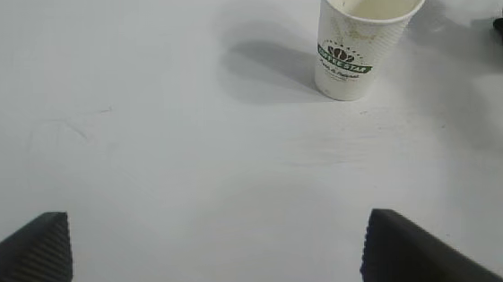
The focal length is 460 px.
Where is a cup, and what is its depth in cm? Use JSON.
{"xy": [365, 25], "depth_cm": 36.9}
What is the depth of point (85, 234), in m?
0.383
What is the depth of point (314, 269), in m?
0.363
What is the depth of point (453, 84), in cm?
47.3
